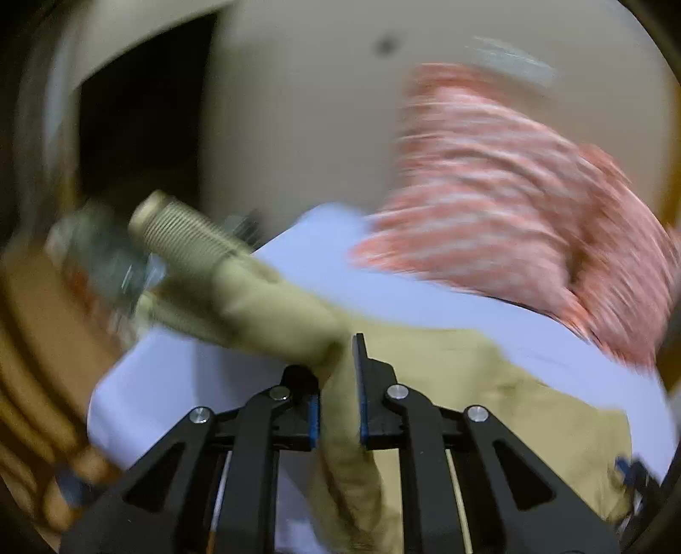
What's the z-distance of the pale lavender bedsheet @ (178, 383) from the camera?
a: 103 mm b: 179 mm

b

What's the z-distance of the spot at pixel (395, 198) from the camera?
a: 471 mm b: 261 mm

a

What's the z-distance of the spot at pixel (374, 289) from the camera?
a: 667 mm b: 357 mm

b

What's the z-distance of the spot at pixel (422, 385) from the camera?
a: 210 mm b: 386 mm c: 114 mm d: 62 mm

a

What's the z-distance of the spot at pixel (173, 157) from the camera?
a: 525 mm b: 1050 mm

a

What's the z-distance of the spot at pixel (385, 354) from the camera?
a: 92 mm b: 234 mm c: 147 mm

b

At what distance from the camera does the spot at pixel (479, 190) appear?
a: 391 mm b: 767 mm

a

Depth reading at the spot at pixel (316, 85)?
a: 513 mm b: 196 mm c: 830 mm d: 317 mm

a

